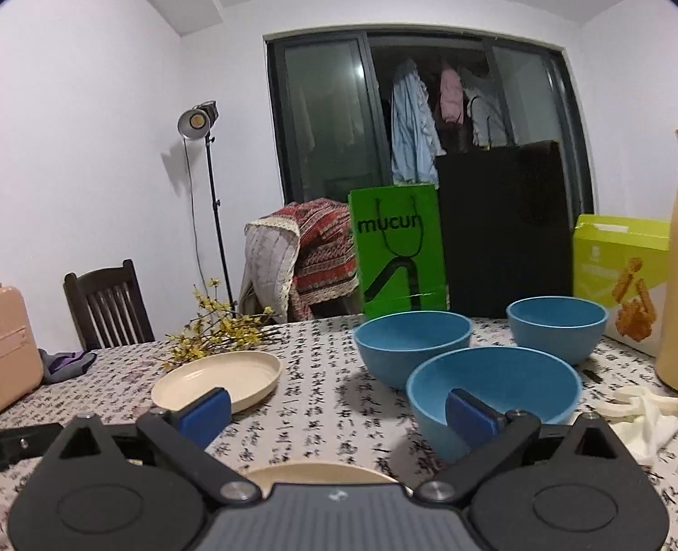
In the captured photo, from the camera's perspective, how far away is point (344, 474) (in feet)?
0.729

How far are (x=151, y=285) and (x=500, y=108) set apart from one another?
8.685 ft

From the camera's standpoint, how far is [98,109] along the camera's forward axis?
42.31 inches

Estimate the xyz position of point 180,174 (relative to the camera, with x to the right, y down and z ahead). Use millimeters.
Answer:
(-1002, -663, 1932)

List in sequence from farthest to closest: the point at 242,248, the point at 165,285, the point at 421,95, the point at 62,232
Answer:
the point at 421,95, the point at 242,248, the point at 165,285, the point at 62,232

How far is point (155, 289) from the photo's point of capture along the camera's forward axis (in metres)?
1.502

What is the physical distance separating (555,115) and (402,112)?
1342 millimetres

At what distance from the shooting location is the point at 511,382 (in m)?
0.304

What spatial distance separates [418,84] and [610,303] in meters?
2.771

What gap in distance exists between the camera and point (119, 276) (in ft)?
3.832

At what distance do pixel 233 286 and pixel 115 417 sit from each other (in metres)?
1.606

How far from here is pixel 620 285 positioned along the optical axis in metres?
0.401

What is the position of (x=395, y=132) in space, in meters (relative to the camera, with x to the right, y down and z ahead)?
(0.490, -1.258, 2.751)

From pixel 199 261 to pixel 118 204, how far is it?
726 millimetres

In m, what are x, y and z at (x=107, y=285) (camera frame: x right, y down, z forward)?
(-0.882, 0.016, 1.070)

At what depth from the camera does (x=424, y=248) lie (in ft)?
2.215

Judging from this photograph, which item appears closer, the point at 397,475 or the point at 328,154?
the point at 397,475

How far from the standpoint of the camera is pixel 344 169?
2.203 m

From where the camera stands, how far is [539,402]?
0.270 metres

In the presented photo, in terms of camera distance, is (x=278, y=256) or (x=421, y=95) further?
(x=421, y=95)

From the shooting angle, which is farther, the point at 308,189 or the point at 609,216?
the point at 308,189

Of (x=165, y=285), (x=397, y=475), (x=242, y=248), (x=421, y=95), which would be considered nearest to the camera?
(x=397, y=475)

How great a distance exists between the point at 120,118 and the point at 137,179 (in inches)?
13.16
